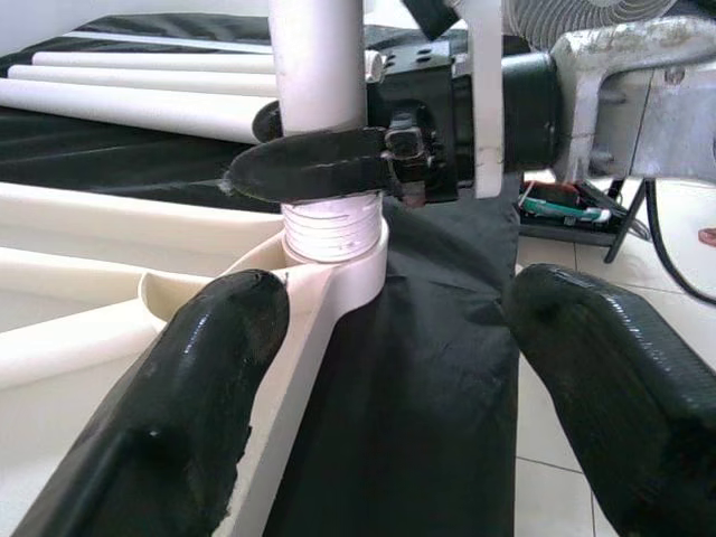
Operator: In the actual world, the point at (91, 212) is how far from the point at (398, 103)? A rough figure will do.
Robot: The point at (91, 212) and the point at (398, 103) are 0.22 m apart.
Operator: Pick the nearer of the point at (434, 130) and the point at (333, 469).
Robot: Of the point at (434, 130) and the point at (333, 469), the shallower in depth is the point at (434, 130).
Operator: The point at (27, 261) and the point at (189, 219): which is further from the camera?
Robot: For the point at (27, 261) versus the point at (189, 219), the deeper object is the point at (189, 219).
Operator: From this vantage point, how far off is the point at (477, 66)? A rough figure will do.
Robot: The z-distance from the camera to the point at (477, 66) is 0.15 m.
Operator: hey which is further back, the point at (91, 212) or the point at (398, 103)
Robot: Comparing how far the point at (91, 212) and the point at (398, 103) are from the camera, the farther is the point at (91, 212).
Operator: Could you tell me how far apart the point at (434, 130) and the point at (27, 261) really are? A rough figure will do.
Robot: The point at (434, 130) and the point at (27, 261) sit about 0.22 m from each other.
